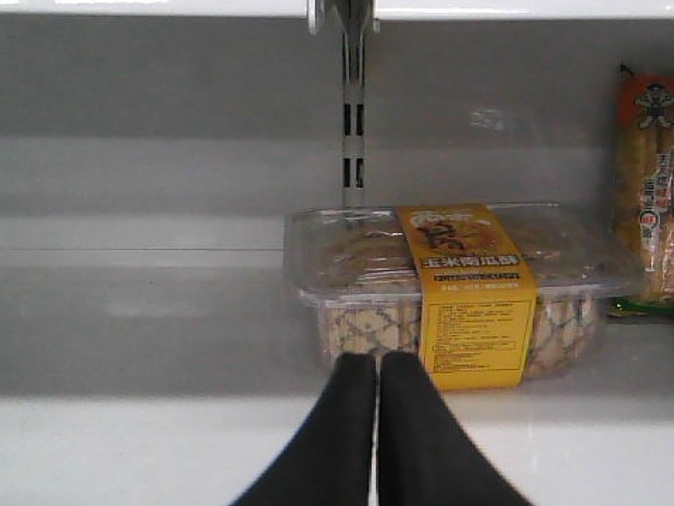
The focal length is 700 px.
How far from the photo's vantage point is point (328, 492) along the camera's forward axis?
0.076 meters

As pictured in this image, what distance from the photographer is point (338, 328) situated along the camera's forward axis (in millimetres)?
461

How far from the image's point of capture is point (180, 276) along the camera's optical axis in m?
0.653

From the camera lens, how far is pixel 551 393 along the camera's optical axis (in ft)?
1.569

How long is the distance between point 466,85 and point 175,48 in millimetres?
249

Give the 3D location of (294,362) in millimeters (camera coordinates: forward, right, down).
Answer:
(526, -31, 82)

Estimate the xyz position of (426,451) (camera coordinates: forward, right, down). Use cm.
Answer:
(8.4, 1.1, 2.4)

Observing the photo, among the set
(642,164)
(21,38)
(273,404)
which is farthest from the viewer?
(21,38)

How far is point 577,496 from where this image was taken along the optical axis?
1.297 ft

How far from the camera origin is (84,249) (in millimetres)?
671

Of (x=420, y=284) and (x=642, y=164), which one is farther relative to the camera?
(x=642, y=164)

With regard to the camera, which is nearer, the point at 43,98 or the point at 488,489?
the point at 488,489

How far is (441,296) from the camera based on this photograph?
42.9 centimetres

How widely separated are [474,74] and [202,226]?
28.3 cm

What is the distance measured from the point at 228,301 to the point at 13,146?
23.7 centimetres

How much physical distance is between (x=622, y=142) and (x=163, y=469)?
43.2cm

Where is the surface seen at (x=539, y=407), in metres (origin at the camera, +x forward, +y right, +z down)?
(0.465, 0.136, 0.104)

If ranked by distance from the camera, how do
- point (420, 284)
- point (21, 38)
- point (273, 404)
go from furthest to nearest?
point (21, 38) → point (273, 404) → point (420, 284)

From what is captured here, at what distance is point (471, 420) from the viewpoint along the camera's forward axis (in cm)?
45.7

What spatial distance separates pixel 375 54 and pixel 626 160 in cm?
22.9

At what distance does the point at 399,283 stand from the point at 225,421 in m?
0.147

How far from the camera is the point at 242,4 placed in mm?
230

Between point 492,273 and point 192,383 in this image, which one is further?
point 192,383
